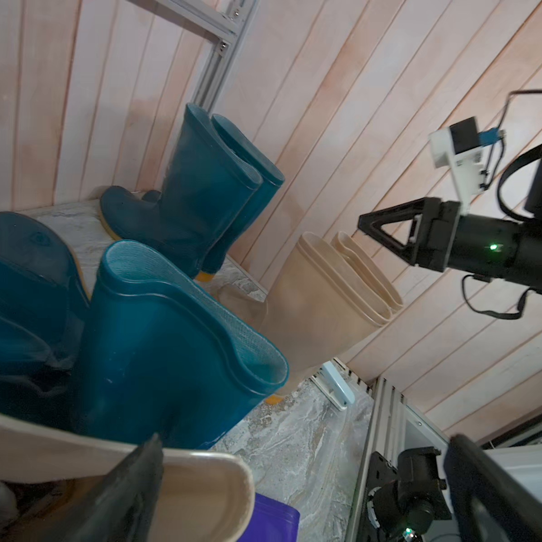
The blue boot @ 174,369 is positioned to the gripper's left.
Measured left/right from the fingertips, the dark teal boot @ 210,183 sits 14.2 centimeters to the left.
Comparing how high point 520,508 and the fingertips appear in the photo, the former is lower.
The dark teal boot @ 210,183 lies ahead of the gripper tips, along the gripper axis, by 41.1 centimeters.
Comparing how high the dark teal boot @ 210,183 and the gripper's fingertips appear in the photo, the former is higher.
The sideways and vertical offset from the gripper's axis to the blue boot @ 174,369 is 10.3 centimeters to the left and 8.3 centimeters down.
